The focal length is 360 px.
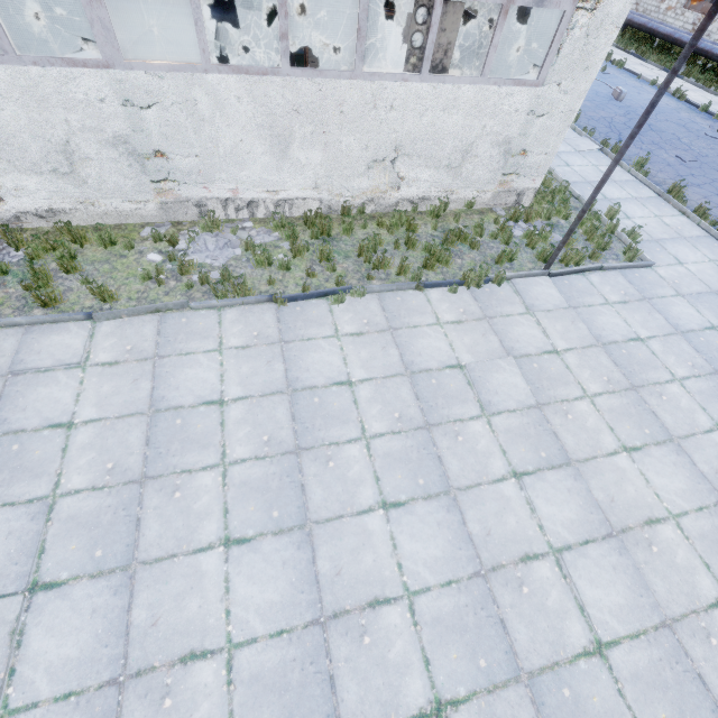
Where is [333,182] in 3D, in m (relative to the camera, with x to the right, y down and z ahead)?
(-0.57, -3.98, 8.09)

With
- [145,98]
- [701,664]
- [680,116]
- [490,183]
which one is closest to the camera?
[701,664]

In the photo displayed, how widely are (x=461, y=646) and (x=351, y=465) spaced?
236 centimetres

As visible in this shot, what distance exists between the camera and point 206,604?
13.0ft

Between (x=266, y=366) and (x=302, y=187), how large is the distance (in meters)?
4.49

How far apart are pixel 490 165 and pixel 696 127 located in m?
14.3

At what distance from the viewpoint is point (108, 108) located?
6.12 m

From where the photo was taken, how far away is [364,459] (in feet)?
16.8

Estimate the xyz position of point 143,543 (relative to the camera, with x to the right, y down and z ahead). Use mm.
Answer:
(-2550, 2179, 4238)

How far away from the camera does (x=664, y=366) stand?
22.4 feet

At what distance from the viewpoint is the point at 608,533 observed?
4848 mm

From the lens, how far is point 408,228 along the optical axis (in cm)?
852

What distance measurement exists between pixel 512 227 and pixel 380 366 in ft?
17.7

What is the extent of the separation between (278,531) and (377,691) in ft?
6.25

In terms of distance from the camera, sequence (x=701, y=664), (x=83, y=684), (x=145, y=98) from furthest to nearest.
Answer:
1. (x=145, y=98)
2. (x=701, y=664)
3. (x=83, y=684)

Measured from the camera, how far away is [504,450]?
17.8 feet

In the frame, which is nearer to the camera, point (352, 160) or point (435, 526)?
point (435, 526)

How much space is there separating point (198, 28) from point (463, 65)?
505 centimetres

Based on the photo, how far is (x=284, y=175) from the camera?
25.3 ft

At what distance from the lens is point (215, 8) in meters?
9.09

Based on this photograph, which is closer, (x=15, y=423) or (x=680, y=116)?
(x=15, y=423)

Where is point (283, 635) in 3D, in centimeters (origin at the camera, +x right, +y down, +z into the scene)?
(-82, 298, 387)
